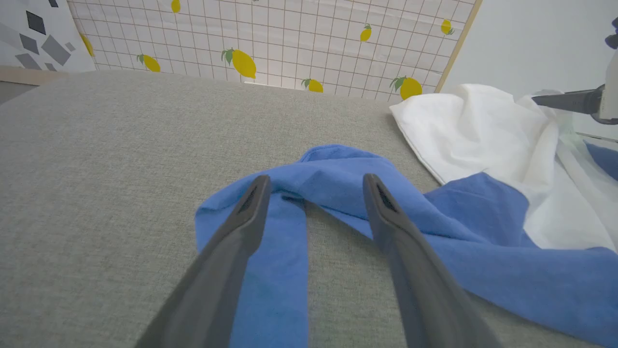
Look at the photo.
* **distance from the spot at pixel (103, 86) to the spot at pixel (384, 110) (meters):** 0.363
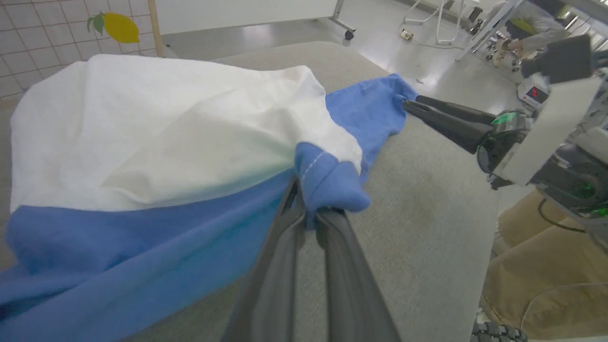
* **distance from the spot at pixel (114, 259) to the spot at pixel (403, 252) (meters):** 0.243
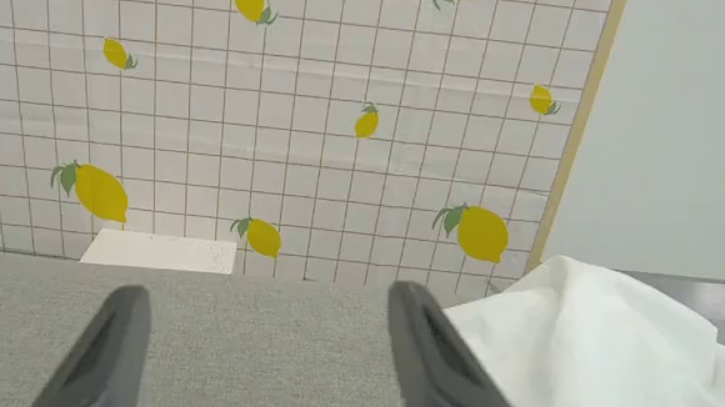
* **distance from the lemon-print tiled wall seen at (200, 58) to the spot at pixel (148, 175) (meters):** 0.191
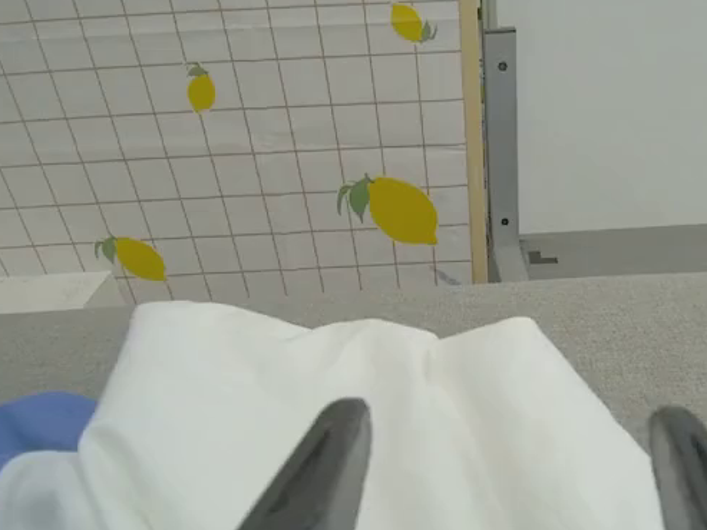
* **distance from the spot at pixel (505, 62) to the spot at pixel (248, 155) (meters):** 0.345
